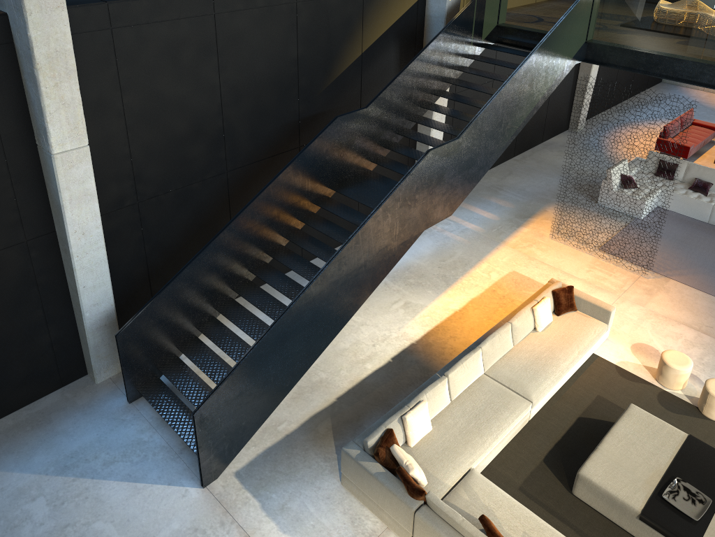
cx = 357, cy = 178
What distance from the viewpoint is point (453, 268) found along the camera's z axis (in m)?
10.9

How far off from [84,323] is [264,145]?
11.5 ft

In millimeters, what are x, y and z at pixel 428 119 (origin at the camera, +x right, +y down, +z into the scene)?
(1202, -1010, 10390)

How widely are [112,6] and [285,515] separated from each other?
19.6ft

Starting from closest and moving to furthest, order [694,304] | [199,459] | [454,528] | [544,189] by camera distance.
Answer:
[454,528], [199,459], [694,304], [544,189]

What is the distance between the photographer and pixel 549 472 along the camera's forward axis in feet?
23.4

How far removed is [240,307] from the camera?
335 inches

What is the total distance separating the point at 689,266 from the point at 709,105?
34.8ft

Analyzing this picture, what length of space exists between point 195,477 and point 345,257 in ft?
9.89

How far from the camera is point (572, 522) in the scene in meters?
6.56

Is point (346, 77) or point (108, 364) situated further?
point (346, 77)

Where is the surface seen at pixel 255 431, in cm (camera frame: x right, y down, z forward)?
(-119, 297, 720)

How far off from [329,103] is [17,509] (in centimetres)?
673

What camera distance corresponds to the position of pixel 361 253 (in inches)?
298

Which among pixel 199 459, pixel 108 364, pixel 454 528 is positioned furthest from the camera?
pixel 108 364

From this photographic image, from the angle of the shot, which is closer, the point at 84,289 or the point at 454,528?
the point at 454,528

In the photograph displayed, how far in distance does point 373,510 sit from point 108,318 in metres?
4.08

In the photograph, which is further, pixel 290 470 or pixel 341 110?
pixel 341 110

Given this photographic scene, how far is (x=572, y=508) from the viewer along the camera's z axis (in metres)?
6.71

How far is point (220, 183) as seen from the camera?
8.98m

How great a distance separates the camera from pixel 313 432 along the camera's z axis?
7.59 meters

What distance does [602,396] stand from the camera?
821 centimetres

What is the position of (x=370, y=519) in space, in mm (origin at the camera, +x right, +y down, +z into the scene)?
(138, 3645, 6558)
